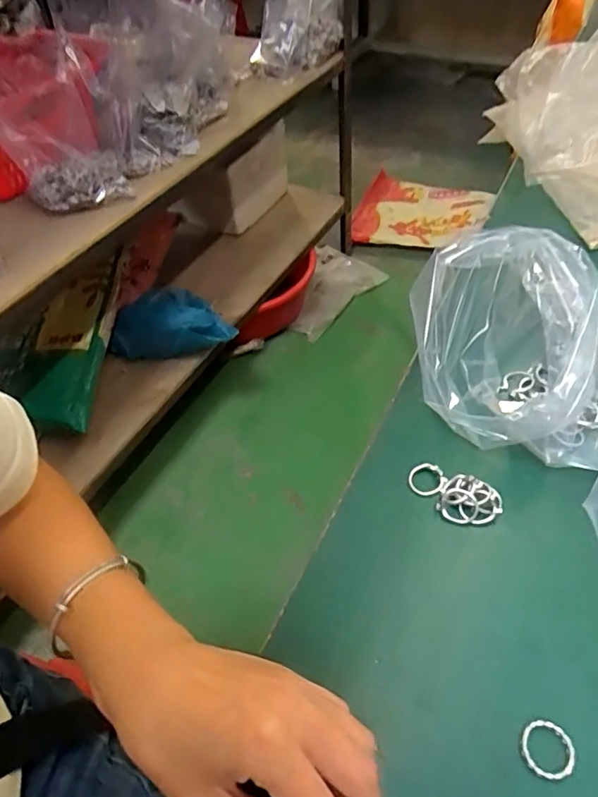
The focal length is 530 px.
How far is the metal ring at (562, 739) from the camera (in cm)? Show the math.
Endpoints: (547, 720), (547, 781)
Physical size ≈ 2.9 cm
Size in the image = 781 − 720 = 61 px
Distance = focal length × physical size ÷ size in the image = 530 × 2.9 ÷ 61 = 25.2 cm
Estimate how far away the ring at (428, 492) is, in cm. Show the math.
Endpoints: (406, 480), (448, 480)
Physical size ≈ 2.7 cm
Size in the image = 448 − 406 = 42 px
Distance = focal length × physical size ÷ size in the image = 530 × 2.7 ÷ 42 = 34.1 cm
